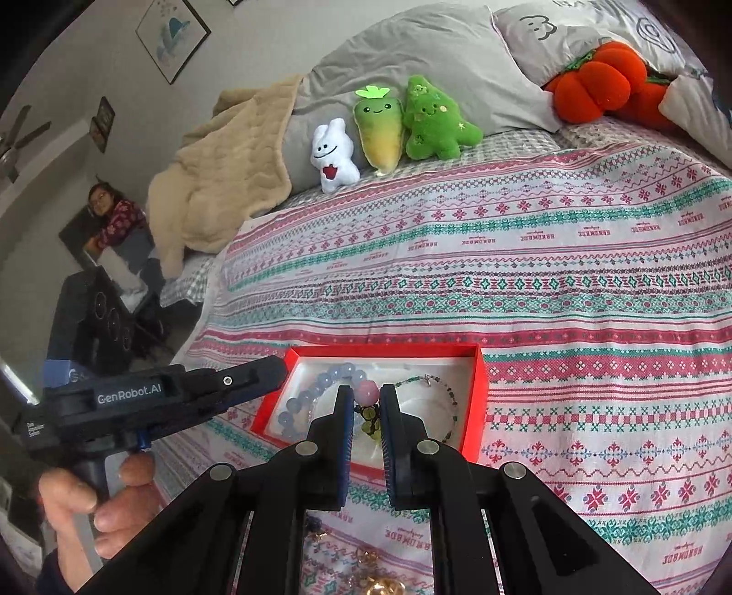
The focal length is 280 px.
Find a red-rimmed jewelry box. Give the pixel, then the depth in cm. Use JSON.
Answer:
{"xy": [477, 393], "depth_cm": 16.3}

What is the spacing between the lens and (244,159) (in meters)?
0.77

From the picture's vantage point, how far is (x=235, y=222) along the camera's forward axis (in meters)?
0.82

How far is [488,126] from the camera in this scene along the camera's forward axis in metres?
0.47

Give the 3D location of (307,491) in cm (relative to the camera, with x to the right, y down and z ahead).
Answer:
(-1.6, 4.6, 6.6)

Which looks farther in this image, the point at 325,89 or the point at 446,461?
the point at 325,89

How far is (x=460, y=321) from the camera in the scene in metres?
0.24

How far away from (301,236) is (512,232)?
0.36 metres

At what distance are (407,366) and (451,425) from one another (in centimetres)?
5.8

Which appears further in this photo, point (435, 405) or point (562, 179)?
point (562, 179)

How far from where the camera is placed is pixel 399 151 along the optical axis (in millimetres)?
536

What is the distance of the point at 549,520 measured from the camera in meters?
0.05

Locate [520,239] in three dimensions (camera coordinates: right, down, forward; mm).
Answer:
(169, -92, 272)

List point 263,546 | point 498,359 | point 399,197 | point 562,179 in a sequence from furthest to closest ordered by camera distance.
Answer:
point 399,197
point 562,179
point 498,359
point 263,546

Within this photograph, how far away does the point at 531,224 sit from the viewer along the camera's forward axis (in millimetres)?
270

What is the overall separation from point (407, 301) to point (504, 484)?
0.23m

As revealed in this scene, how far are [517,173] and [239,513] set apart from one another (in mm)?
423

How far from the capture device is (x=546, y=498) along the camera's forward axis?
0.170 feet
